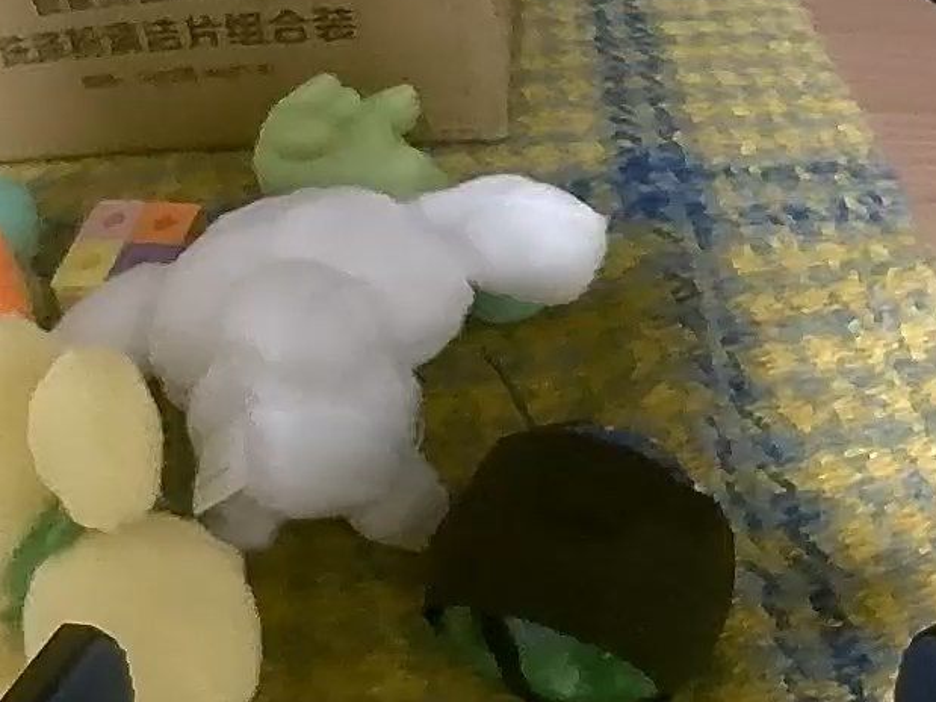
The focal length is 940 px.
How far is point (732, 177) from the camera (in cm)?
30.8
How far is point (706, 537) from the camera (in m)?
0.171
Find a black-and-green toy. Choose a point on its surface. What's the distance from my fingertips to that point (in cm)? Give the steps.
Where the fingertips would meet: pixel (511, 620), depth ≈ 12.9 cm
Black-and-green toy: pixel (581, 574), depth ≈ 16.2 cm
Ahead = object depth − fingertip depth = 16.2 − 12.9 = 3.3 cm
Right of the fingertips ≈ 1.3 cm
Down from the fingertips ≈ 0.1 cm
Distance = √(ahead² + right² + down²) = √(3.3² + 1.3² + 0.1²) = 3.5 cm
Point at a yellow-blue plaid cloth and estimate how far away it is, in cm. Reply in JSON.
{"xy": [800, 385], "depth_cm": 25.1}
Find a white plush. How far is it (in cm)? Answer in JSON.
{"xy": [331, 324], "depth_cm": 19.4}
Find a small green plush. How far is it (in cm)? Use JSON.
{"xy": [339, 135], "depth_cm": 26.5}
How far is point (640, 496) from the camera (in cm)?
16.9
